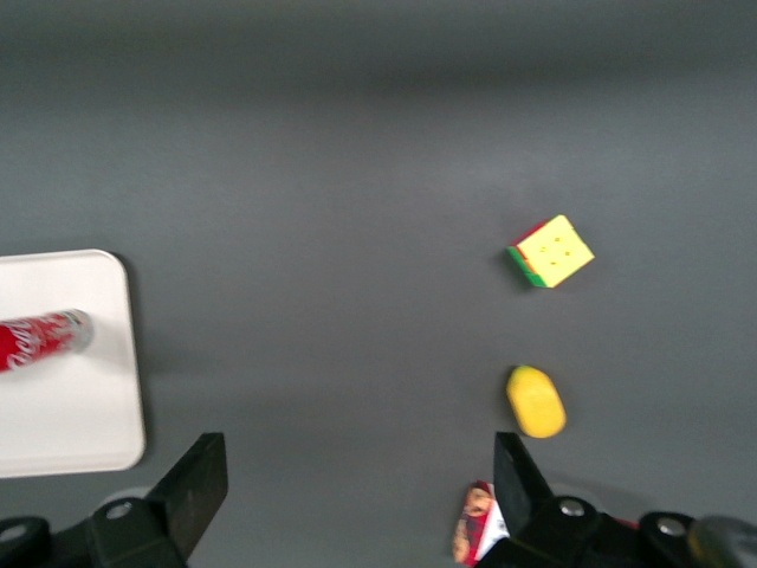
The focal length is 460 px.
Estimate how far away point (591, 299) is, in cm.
49.1
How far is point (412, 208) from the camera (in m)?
0.488
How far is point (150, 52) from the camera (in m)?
0.482
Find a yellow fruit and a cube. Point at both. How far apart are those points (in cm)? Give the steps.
Yellow fruit: at (537, 401), depth ≈ 45.1 cm
Cube: at (551, 251), depth ≈ 44.8 cm
Gap across the image ≈ 15.0 cm
Depth gap = 45.1 − 44.8 = 0.3 cm
Distance = √(gap across the image² + depth gap²) = √(15.0² + 0.3²) = 15.0 cm
